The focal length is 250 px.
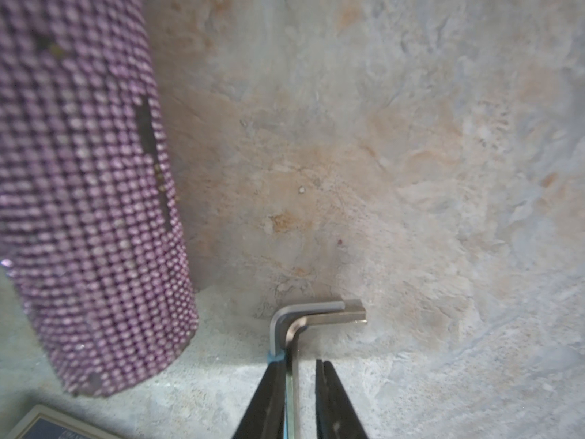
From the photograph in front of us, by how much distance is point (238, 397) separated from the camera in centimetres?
10.5

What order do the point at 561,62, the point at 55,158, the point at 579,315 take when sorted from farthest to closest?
the point at 579,315
the point at 561,62
the point at 55,158

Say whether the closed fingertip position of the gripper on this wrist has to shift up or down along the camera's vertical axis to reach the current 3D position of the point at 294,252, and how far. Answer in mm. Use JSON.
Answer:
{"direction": "up", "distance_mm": 42}

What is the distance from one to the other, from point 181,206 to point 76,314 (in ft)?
0.121

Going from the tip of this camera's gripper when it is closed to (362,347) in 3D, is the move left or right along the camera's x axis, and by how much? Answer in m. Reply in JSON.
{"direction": "right", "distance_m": 0.023}

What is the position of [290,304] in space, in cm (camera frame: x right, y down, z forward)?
(0.0, 3.0, 9.2)

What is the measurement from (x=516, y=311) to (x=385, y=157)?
82 mm

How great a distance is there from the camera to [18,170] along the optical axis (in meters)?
0.048

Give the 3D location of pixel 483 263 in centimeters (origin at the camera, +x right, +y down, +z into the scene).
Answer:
(7.2, 1.6, 8.7)

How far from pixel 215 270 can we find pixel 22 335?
7.9 centimetres

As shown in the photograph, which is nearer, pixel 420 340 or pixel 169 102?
pixel 169 102

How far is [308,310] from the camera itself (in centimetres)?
9.2

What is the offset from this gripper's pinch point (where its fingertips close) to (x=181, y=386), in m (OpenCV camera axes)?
(-0.052, 0.013, 0.010)

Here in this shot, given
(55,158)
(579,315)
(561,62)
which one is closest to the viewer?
(55,158)

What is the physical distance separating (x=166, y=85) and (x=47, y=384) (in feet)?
0.400

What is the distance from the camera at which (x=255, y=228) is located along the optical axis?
8.4 centimetres

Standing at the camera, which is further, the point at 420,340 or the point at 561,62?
the point at 420,340

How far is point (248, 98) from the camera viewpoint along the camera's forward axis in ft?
0.242

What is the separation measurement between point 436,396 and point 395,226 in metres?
0.080

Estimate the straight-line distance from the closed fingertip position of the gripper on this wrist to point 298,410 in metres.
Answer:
0.028

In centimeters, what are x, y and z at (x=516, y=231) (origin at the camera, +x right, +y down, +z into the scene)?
(8.1, 0.4, 8.4)

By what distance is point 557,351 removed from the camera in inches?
3.87

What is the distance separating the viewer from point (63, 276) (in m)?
0.054

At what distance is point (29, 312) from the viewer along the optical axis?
58 millimetres

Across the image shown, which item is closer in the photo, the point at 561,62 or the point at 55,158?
the point at 55,158

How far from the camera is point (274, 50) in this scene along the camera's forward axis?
7.0 centimetres

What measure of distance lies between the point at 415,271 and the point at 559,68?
0.236ft
